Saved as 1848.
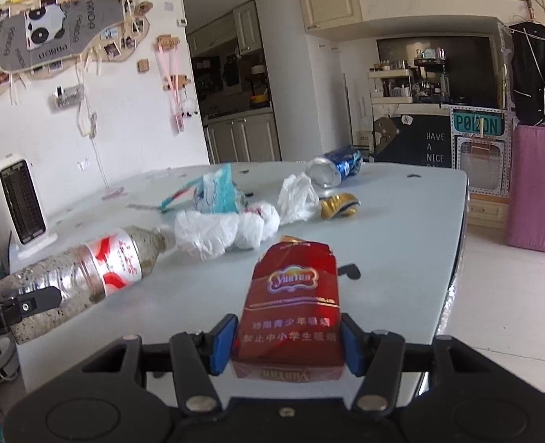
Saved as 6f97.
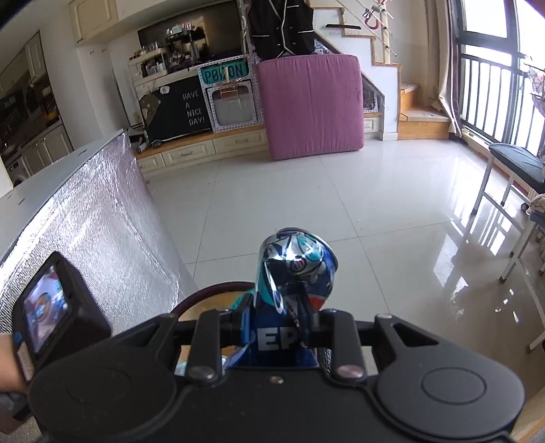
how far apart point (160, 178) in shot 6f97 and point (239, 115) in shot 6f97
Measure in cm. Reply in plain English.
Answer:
Roughly 87 centimeters in a straight line.
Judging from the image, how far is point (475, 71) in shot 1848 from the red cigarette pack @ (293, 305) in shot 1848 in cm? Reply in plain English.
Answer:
Just about 244 centimeters.
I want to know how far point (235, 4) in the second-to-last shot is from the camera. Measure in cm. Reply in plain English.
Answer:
Approximately 212 centimeters.
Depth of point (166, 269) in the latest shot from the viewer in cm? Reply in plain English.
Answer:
It's 58 centimeters away.
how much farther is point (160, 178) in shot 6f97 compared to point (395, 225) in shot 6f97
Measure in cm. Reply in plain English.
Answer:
Around 81 centimeters, I think.
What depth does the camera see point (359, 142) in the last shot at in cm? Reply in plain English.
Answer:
Around 178 centimeters.
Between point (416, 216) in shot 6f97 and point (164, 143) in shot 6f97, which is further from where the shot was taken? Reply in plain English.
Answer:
Point (164, 143) in shot 6f97 is the more distant one.
